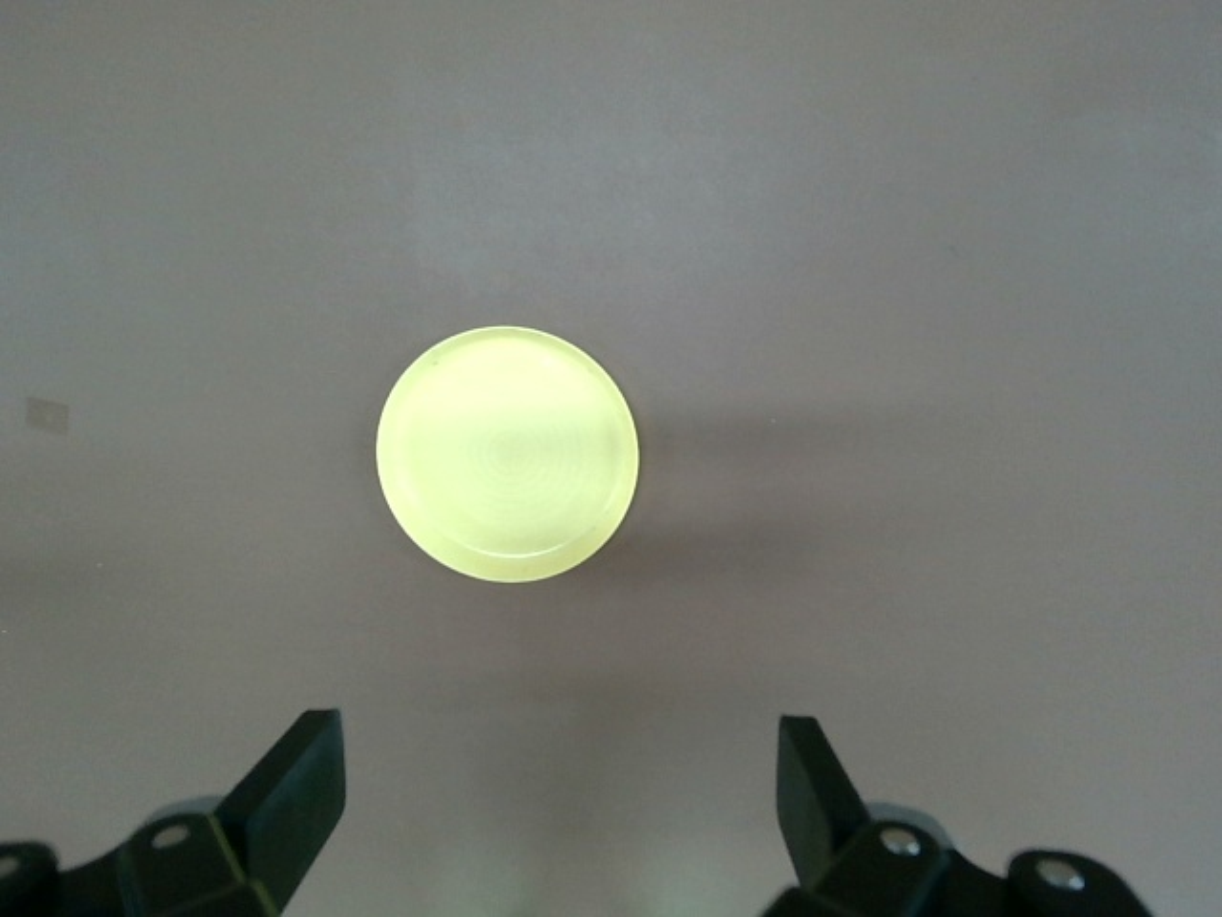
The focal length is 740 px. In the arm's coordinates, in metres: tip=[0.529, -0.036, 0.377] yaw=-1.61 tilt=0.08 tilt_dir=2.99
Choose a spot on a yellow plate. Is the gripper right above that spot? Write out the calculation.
Yellow plate: pixel (506, 434)
Going straight down, the gripper lands at: (600, 443)
Offset right in the image ~ -0.066 m
Offset up in the image ~ 0.007 m
Image right, in the arm's axes = (cos(yaw), sin(yaw)) = (cos(-1.61), sin(-1.61)) = (-0.039, -0.999)
Image up, in the arm's axes = (-sin(yaw), cos(yaw)) = (0.999, -0.039)
Move = offset right * image right + offset up * image up = -0.066 * (-0.039, -0.999) + 0.007 * (0.999, -0.039) = (0.010, 0.066) m
Target = tip + move = (0.529, -0.036) + (0.010, 0.066) = (0.539, 0.030) m
Distance to move = sqrt(0.010**2 + 0.066**2) = 0.067 m
Lined up (within 0.02 m)? 0.067 >= 0.02, so no
